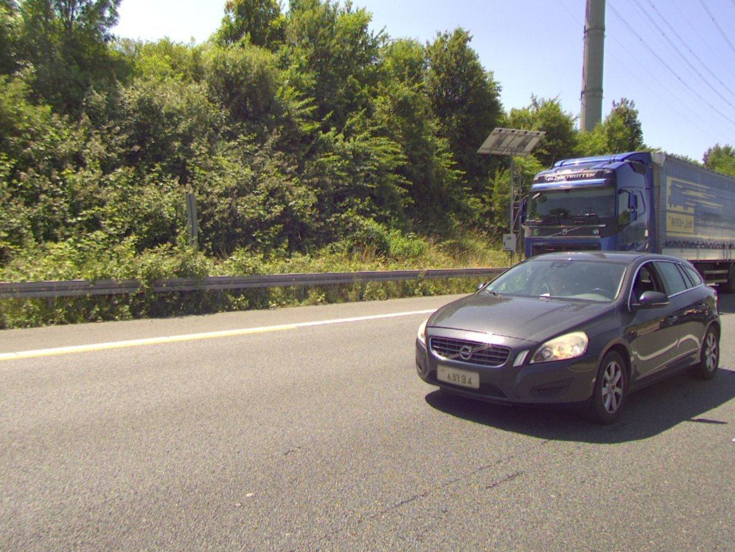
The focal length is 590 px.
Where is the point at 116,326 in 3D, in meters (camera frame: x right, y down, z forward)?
(-4.64, 0.91, 10.50)

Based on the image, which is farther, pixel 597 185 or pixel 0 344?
pixel 597 185

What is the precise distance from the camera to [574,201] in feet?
57.2

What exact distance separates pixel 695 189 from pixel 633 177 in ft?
14.6

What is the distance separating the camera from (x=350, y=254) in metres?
20.4

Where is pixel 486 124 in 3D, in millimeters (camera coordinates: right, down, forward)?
(6785, -8456, 34758)

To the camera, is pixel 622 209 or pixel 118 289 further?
pixel 622 209

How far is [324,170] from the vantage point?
2242 centimetres

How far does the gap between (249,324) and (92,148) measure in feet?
27.2

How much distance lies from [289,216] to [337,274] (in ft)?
10.8

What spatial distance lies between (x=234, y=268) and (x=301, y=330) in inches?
192

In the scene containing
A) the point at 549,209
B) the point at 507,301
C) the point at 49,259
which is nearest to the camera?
the point at 507,301

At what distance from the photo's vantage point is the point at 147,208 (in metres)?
15.5

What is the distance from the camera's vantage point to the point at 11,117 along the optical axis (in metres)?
14.9

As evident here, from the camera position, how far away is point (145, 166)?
62.8 feet

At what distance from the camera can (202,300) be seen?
13323mm

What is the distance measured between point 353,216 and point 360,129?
20.6 feet

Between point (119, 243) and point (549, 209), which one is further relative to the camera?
point (549, 209)

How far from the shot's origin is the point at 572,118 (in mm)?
40530

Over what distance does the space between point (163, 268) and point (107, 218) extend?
2.69 m

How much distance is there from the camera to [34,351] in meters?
7.73

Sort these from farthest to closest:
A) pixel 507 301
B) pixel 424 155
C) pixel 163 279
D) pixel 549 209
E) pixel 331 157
1. pixel 424 155
2. pixel 331 157
3. pixel 549 209
4. pixel 163 279
5. pixel 507 301

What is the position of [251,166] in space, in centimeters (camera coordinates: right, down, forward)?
(-411, -369, 2030)
